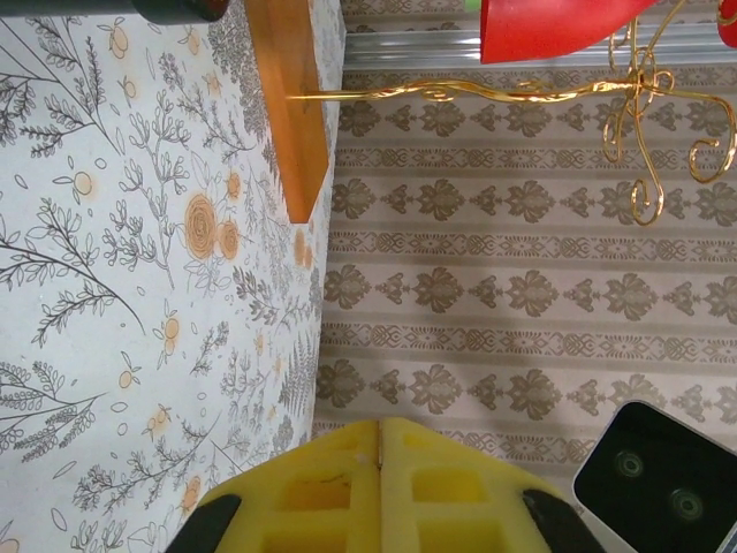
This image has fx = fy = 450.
depth from camera for the spot at [50, 316]
I need it in centimeters.
16.3

depth from camera for the spot at [432, 176]
I need it in centimeters.
70.1

depth from camera for the spot at [37, 400]
I need it in centimeters.
15.8

depth from camera for the spot at [711, 466]
I need it in centimeters.
13.3

depth from camera for the spot at [127, 172]
I need it in centimeters.
20.2

depth from camera for the spot at [426, 229]
I need it in centimeters.
68.3

What's the camera's distance to the spot at [624, 59]? I need it in centimeters.
69.9

